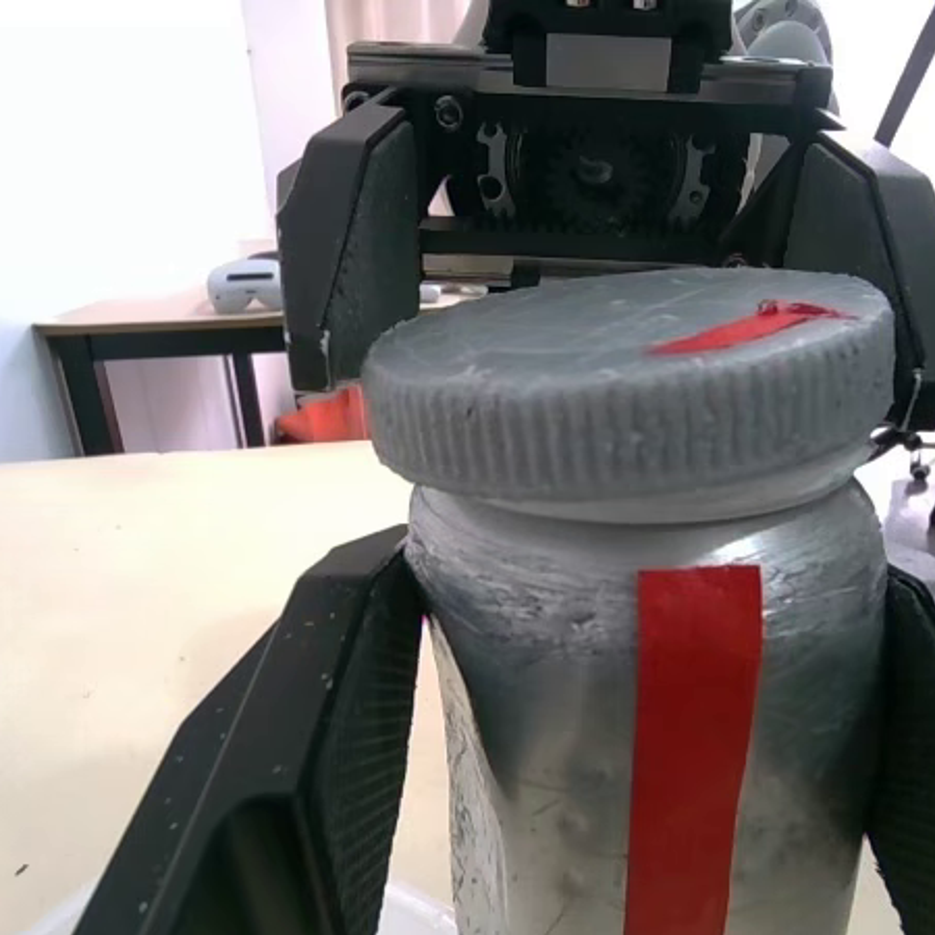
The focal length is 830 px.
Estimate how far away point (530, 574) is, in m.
0.071
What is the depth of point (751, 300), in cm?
8.0
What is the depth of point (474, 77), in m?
0.138
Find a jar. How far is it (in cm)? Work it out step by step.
Pixel: (645, 834)
Edges: (435, 633), (882, 633)
Size in the image = 882 - 435 = 447 px
Physical size: about 4.3 cm
Distance from the camera = focal length * physical size / size in the image = 830 * 4.3 / 447 = 8.0 cm
